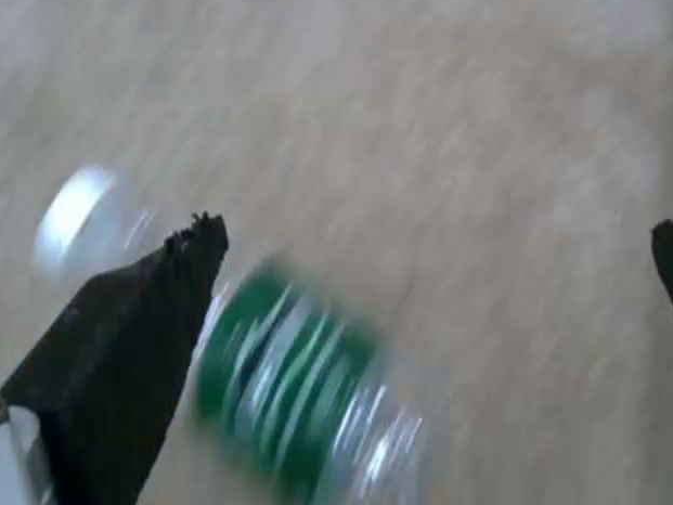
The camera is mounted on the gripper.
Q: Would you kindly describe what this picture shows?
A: A blurry view shows a clear plastic bottle with a green label and a white cap lying on a beige surface, with dark gripper fingers at the left and right edges.
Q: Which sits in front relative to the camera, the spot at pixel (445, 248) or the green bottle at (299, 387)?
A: The green bottle at (299, 387).
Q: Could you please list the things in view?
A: A plastic bottle, black gripper fingers, a beige surface
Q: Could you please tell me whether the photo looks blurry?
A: Yes, the photo looks blurry.
